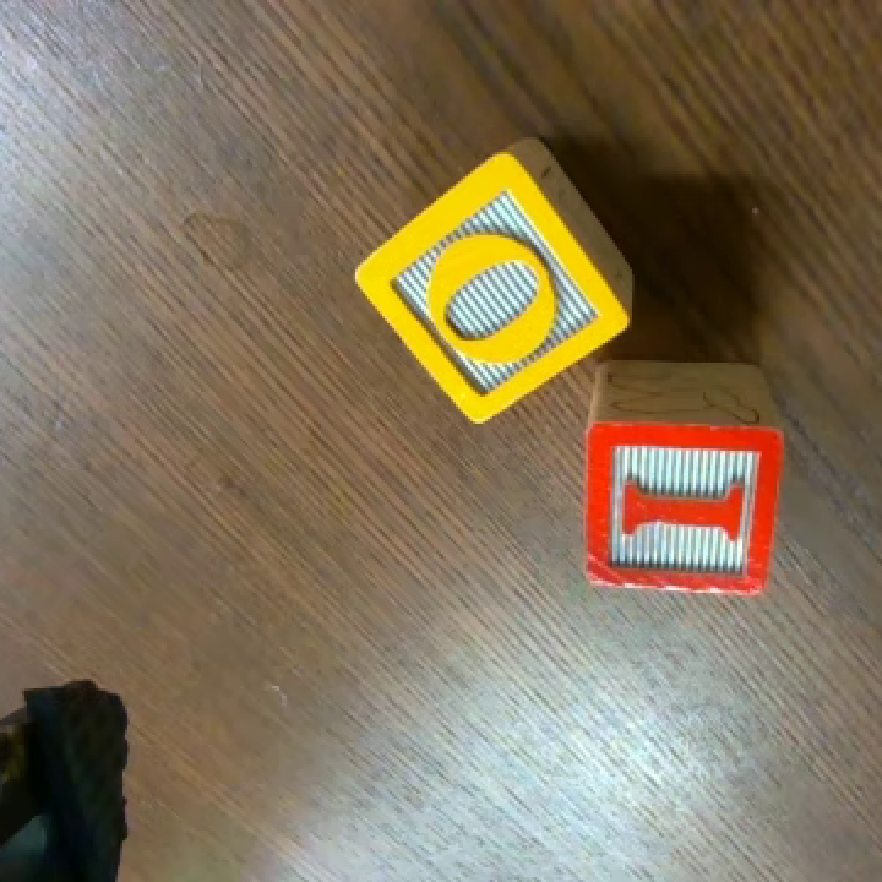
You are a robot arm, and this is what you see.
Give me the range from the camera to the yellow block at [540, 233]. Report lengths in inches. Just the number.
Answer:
4.4
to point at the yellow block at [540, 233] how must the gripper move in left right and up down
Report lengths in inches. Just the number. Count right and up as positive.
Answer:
(0.2, 1.9)
